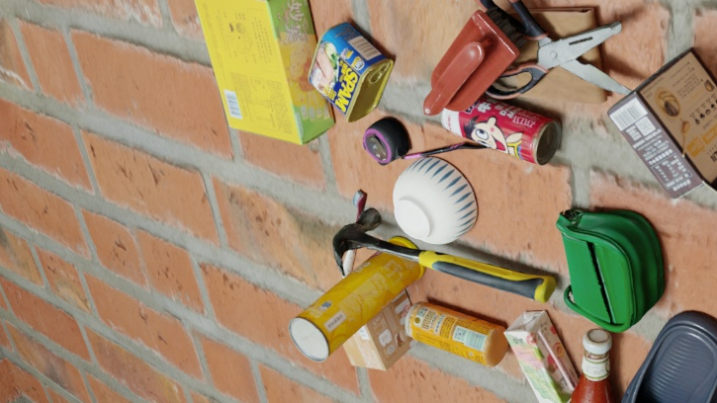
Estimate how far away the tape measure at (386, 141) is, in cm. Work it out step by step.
Opposite edges: (368, 154), (405, 127)
Real size parallel to the image plane ≈ 6.0 cm
Size in the image = √((405 − 368)² + (154 − 127)²) = 46 px
Focal length ≈ 910 px
Depth = focal length × real size / size in the image = 910 × 6.0 / 46 = 118.7 cm
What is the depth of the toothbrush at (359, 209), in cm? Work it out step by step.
Opposite edges: (361, 189), (346, 275)
Real size parallel to the image plane ≈ 13.1 cm
Size in the image = √((361 − 346)² + (275 − 189)²) = 87 px
Depth = focal length × real size / size in the image = 910 × 13.1 / 87 = 137.0 cm
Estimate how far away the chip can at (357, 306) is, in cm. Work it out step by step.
Opposite edges: (298, 349), (406, 258)
Real size parallel to the image plane ≈ 19.3 cm
Size in the image = √((406 − 298)² + (349 − 258)²) = 141 px
Depth = focal length × real size / size in the image = 910 × 19.3 / 141 = 124.6 cm
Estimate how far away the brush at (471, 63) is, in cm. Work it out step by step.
Opposite edges: (502, 29), (424, 113)
Real size parallel to the image plane ≈ 12.3 cm
Size in the image = √((502 − 424)² + (113 − 29)²) = 115 px
Depth = focal length × real size / size in the image = 910 × 12.3 / 115 = 97.3 cm
